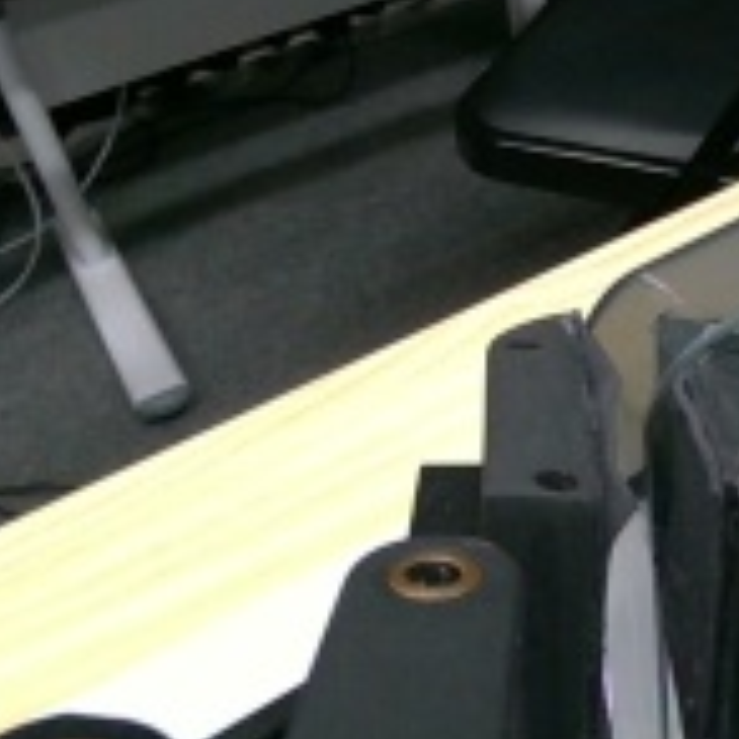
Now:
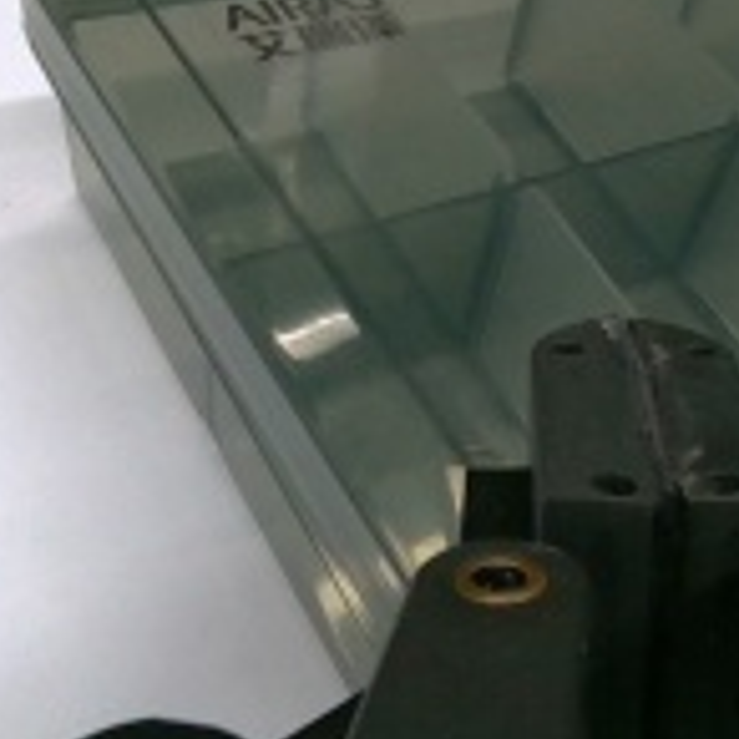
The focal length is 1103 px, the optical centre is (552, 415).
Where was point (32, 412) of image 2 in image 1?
out of view
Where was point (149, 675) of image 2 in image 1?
out of view
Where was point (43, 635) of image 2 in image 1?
out of view
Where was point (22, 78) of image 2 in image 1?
out of view
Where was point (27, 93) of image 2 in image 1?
out of view
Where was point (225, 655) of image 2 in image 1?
out of view
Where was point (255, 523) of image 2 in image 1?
out of view
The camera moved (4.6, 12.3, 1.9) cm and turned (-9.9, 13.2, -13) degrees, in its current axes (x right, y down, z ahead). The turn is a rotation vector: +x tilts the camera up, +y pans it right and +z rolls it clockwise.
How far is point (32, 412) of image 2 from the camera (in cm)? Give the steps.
In image 1: out of view, so can't triangulate
Depth by eye ≈ 17.1 cm
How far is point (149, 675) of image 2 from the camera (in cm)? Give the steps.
In image 1: out of view, so can't triangulate
Depth by eye ≈ 15.1 cm
